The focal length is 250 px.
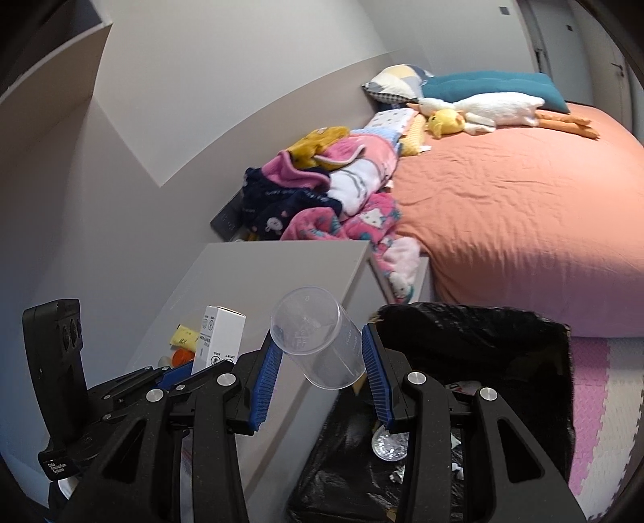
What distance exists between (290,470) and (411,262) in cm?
57.6

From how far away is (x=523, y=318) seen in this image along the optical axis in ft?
0.823

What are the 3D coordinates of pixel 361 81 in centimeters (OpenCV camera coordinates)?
(25.5, -126.5, 128.3)

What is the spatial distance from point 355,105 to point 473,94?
0.757 metres

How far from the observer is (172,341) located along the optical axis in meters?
0.401

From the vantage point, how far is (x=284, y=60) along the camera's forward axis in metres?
0.771

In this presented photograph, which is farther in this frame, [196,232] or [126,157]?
[196,232]

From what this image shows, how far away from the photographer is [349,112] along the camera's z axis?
1.190 meters

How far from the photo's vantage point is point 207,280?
0.516 meters

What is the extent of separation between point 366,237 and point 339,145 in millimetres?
374

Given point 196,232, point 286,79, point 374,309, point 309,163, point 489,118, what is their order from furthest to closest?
point 489,118 → point 286,79 → point 309,163 → point 196,232 → point 374,309

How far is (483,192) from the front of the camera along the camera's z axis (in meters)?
0.682

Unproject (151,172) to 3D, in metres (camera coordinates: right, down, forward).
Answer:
(-0.441, -0.253, 0.487)

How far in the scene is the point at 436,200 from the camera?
2.481 feet

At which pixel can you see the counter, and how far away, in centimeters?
[282,274], 40.1 centimeters

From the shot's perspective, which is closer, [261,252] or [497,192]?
[261,252]

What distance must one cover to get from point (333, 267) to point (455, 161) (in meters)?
0.856

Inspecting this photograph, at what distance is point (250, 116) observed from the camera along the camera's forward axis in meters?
0.704
